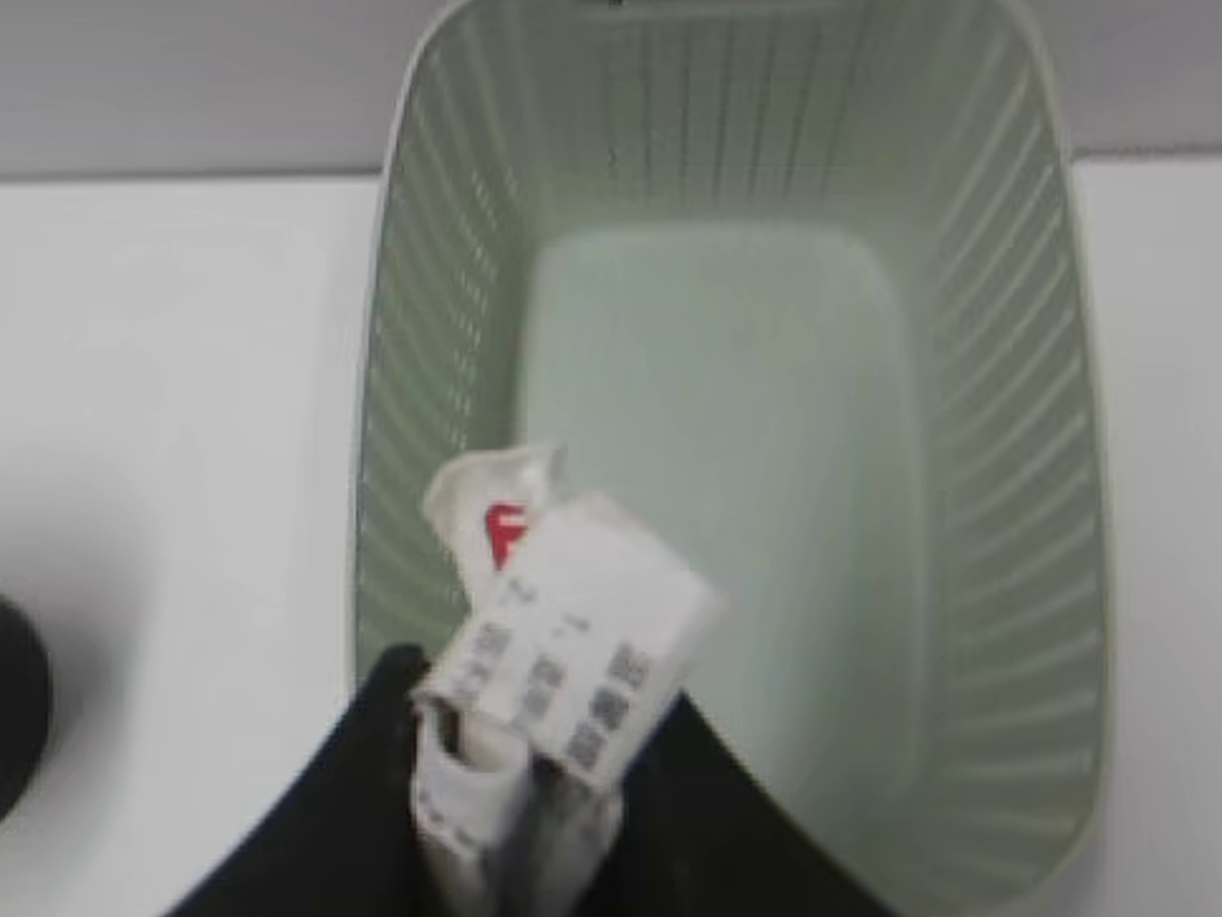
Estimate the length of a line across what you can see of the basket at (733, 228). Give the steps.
Actual span ≈ 15.6 cm
Edges: (364, 421), (1097, 421)
Apparent span = 1097 - 364 = 733 px
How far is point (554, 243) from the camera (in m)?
0.363
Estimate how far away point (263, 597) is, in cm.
34.0
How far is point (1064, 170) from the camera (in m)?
0.270
